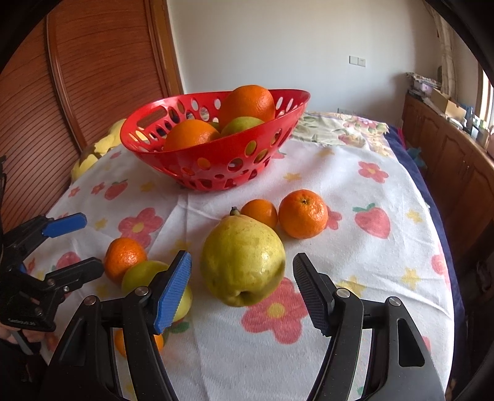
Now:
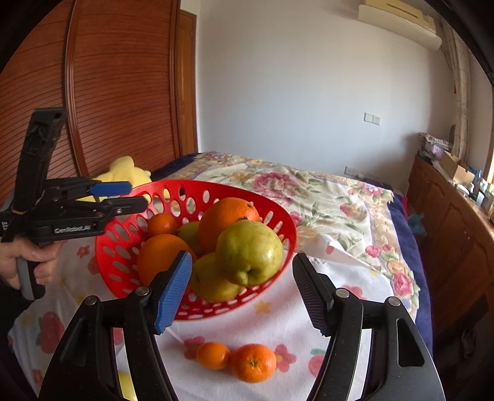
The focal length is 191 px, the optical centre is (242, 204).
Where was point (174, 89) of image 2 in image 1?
[158, 55]
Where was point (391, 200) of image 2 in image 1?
[386, 131]
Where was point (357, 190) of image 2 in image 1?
[353, 123]
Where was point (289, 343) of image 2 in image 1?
[329, 202]
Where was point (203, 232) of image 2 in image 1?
[225, 114]
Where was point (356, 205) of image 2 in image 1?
[353, 135]
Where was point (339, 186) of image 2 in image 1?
[334, 121]
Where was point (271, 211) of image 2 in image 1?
[280, 96]
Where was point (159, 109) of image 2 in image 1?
[147, 75]
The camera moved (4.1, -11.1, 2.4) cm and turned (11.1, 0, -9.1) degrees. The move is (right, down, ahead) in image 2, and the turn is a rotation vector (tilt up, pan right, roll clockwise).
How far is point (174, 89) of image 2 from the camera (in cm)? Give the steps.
Same point in image 1: (158, 55)
Lens distortion: too large to triangulate
Depth ≈ 101.6 cm
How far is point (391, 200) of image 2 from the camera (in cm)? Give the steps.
Same point in image 1: (386, 131)
Lens distortion: too large to triangulate
Depth ≈ 91.4 cm
